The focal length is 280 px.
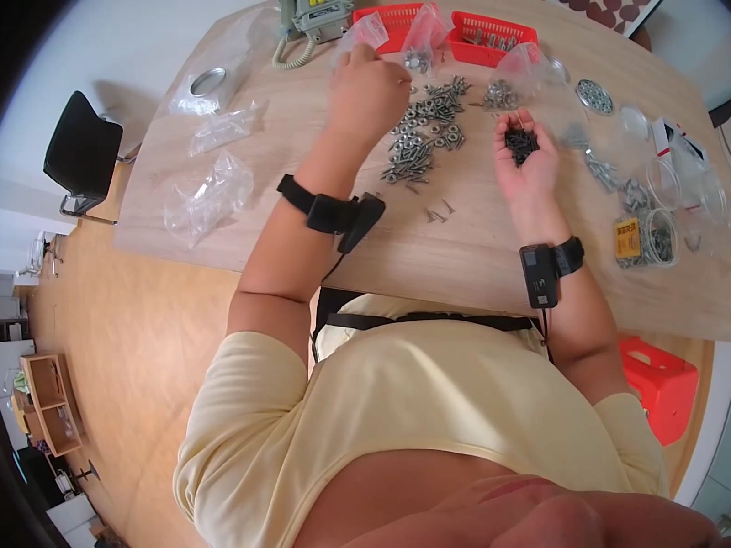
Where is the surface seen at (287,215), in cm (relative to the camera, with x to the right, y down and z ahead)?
(-7.7, -5.7, 26.6)

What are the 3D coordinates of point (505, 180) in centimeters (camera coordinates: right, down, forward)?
(15.9, -11.2, 28.3)

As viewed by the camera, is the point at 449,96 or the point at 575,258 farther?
the point at 449,96

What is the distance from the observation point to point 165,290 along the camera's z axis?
137.2cm

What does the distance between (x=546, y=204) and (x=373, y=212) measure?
7.56 inches

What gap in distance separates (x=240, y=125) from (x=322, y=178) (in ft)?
0.968

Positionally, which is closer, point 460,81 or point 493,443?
point 493,443

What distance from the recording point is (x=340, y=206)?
272 millimetres

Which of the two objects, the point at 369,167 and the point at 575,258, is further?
the point at 369,167

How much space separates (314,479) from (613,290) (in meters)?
0.462

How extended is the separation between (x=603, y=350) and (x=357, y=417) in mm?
285

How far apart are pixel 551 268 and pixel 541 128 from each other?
0.177 m

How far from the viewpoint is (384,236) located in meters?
0.371

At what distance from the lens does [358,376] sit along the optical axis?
8.34 inches

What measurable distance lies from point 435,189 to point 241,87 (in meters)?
0.472

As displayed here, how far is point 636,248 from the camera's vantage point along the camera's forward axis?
0.247 meters

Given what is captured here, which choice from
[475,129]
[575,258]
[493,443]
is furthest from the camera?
[475,129]

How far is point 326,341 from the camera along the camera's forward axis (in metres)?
0.492

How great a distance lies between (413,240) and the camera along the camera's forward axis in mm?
364

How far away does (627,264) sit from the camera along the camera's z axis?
277mm

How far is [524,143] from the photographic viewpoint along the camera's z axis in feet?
0.895

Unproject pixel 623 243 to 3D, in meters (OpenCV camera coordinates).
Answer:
(0.368, -0.052, 0.275)

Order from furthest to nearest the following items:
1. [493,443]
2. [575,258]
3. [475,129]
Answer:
[475,129], [575,258], [493,443]
